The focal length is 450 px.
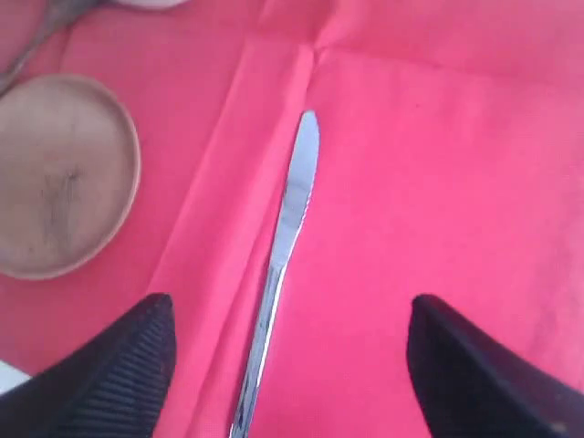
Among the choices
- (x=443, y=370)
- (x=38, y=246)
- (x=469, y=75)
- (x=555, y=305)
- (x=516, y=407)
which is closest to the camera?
(x=516, y=407)

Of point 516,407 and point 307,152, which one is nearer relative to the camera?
point 516,407

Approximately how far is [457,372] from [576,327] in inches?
7.49

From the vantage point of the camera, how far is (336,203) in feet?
0.91

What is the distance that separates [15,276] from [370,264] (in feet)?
0.78

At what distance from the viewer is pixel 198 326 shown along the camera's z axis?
0.28 m

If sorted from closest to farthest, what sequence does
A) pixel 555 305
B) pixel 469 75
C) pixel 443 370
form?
1. pixel 443 370
2. pixel 555 305
3. pixel 469 75

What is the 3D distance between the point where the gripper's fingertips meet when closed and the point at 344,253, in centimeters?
15.2

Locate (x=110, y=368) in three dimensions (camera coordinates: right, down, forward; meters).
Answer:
(-0.032, 0.030, 0.081)

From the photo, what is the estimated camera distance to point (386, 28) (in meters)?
0.29

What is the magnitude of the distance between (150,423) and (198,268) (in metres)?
0.19

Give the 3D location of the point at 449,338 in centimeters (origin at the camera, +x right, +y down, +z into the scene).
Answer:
(3.3, 2.9, 9.4)

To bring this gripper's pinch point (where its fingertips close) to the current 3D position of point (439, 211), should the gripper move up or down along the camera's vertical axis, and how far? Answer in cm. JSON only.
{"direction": "up", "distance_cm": 2.8}

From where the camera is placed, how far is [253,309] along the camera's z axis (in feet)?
0.90

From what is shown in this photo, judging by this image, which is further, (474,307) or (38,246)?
(38,246)

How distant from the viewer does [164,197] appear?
0.992ft

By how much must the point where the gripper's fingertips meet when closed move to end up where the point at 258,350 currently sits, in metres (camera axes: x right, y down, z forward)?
(-0.020, 0.055, 0.148)

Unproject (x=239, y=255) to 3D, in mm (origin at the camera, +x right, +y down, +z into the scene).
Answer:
(-32, 34, 283)

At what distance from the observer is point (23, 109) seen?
1.108 ft

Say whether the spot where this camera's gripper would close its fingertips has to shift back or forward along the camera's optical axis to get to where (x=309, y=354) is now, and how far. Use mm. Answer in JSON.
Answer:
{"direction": "forward", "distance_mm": 143}

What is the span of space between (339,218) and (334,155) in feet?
0.13

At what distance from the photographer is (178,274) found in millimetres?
290

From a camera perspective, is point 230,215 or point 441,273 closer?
point 441,273

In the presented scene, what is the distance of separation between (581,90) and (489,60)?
0.05 meters

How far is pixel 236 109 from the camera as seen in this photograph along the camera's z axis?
30.3 cm

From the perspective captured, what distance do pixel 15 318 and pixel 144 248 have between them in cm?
10.6

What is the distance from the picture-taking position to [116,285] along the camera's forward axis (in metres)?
0.30
